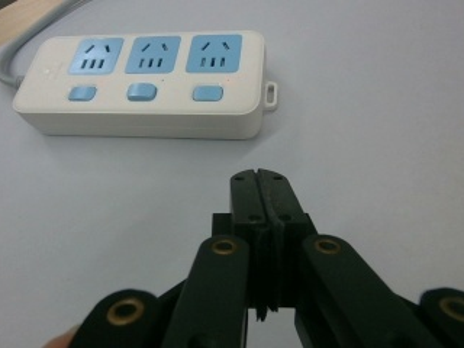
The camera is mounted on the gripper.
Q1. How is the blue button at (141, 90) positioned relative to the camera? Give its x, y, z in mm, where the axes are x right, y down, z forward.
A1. (-54, -51, 194)

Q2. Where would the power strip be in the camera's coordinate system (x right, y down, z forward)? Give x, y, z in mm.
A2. (-35, -56, 196)

